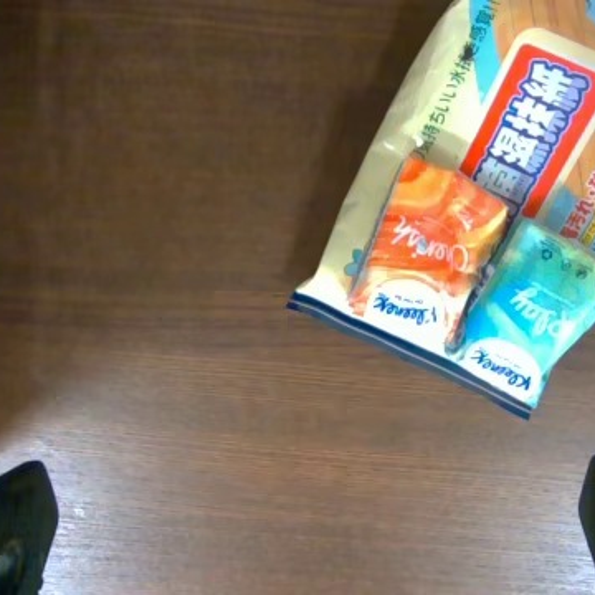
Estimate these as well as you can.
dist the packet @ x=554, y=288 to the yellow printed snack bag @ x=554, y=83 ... 9.4 cm
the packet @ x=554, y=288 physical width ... 4.5 cm
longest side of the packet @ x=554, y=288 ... 7.2 cm
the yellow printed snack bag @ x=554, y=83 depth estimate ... 24.1 cm
